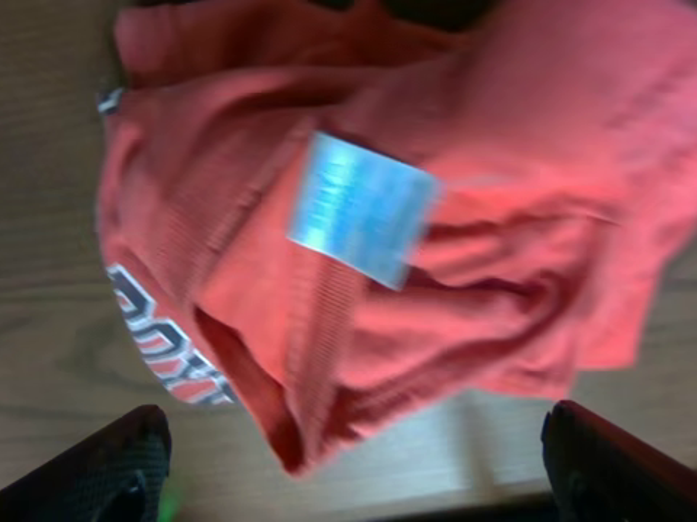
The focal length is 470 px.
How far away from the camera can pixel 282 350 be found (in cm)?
15.7

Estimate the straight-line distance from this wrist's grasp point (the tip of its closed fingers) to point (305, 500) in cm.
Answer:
24.6

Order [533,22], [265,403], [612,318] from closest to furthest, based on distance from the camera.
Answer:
1. [533,22]
2. [265,403]
3. [612,318]

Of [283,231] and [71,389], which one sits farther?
[71,389]

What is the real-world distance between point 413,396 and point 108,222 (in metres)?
0.12

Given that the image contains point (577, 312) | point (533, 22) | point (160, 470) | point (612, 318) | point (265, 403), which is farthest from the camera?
point (612, 318)

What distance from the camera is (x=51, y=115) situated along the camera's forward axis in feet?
0.65

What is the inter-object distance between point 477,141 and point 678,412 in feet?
0.81

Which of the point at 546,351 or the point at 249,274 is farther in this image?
the point at 546,351

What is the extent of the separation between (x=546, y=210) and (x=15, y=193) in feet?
0.74

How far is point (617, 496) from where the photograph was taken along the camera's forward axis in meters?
0.07

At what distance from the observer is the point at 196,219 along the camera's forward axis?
0.14 metres

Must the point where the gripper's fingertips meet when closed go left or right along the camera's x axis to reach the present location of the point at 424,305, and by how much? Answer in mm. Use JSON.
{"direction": "right", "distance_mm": 27}

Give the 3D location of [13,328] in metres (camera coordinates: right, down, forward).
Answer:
(-0.174, 0.035, 0.246)

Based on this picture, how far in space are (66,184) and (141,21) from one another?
8.7cm

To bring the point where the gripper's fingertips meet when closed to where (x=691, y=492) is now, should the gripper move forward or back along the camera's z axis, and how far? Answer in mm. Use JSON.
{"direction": "back", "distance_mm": 37}

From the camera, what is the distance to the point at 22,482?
0.06 m

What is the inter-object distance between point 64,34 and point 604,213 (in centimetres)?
21.8

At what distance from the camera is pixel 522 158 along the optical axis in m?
0.14

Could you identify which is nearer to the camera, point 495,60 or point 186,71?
point 495,60

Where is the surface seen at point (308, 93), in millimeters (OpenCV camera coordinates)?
(-13, -53, 149)

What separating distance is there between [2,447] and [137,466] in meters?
0.27

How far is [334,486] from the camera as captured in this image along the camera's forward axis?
0.987 feet

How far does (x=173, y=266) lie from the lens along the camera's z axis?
0.469 feet

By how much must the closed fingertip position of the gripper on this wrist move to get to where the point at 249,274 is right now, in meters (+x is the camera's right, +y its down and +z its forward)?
(-0.031, -0.030, 0.048)

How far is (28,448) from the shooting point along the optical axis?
0.930 ft

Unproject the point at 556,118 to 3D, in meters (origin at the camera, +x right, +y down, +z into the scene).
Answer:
(0.061, -0.042, 0.135)
